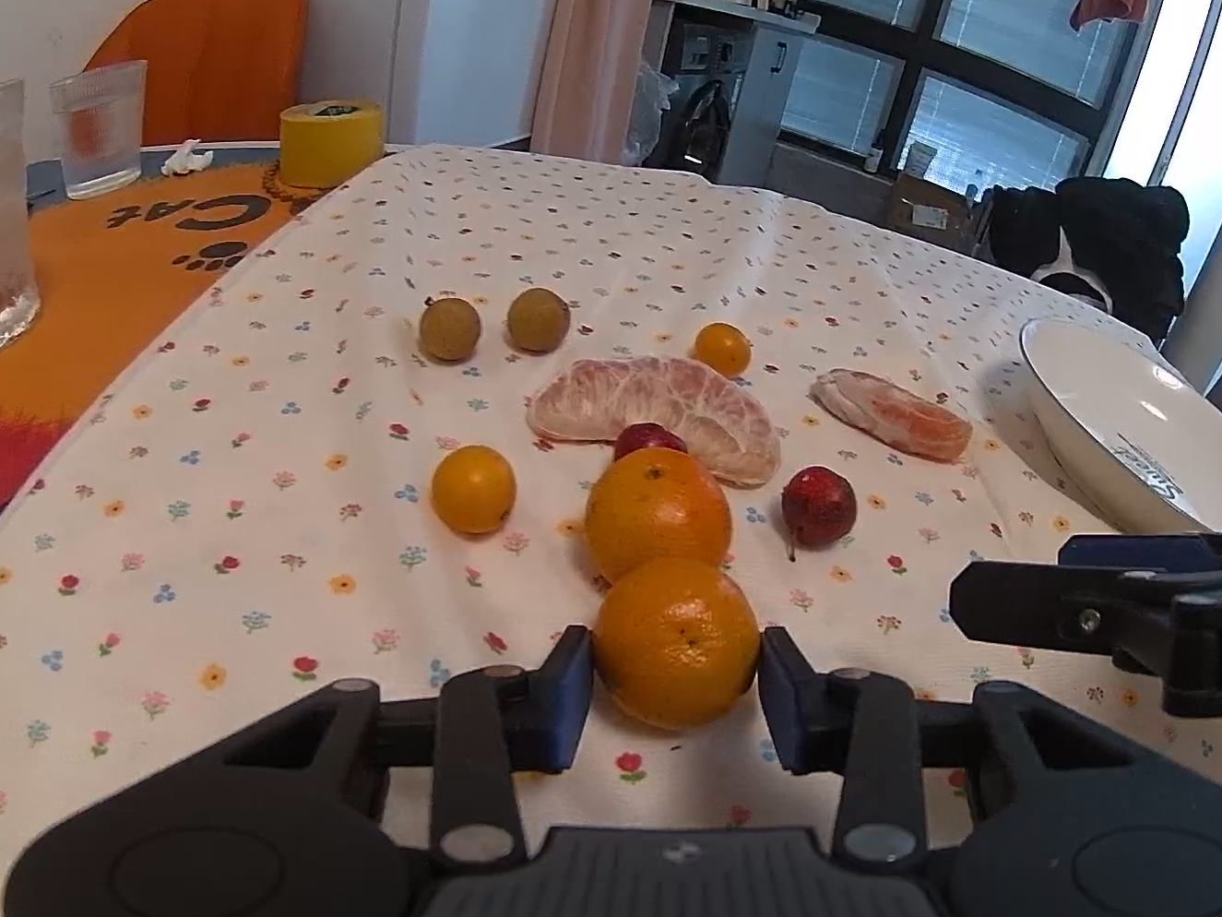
need width of the small red fruit at column 816, row 498
approx. 2.4 cm

Estimate the camera's range to the yellow tape roll at column 329, row 140.
approx. 37.7 cm

Which is at less depth: the small red fruit at column 816, row 498 or the white plate at column 1159, row 460?
the small red fruit

